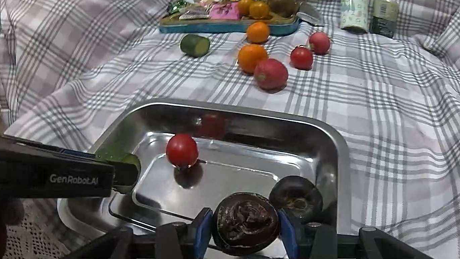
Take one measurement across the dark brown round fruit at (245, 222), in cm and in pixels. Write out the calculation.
True size ≈ 3.4 cm
Edge pixels: (245, 192), (245, 255)
Apparent size = 255 - 192 = 63 px
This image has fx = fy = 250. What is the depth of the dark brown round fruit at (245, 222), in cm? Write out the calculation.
Depth = focal length × true size / apparent size = 250 × 3.4 / 63 = 13.5 cm
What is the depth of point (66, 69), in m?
0.383
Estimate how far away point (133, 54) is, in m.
0.407
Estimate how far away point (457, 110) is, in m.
0.228
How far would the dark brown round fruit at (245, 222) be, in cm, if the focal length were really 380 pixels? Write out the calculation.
Depth = focal length × true size / apparent size = 380 × 3.4 / 63 = 20.5 cm
